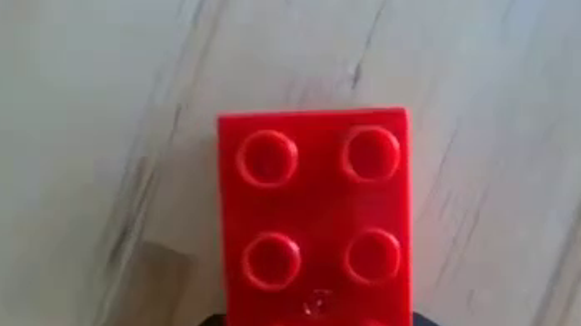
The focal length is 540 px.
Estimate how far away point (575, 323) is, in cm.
11.2
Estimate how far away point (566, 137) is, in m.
0.11
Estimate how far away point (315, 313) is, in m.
0.09
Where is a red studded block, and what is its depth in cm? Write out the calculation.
Location: (313, 165)
Endpoints: (229, 299), (409, 291)
Size in the image = sqrt((409 - 229)^2 + (299 - 291)^2) = 180 px
Physical size: about 3.0 cm
Distance from the camera = focal length * physical size / size in the image = 540 * 3.0 / 180 = 9.0 cm
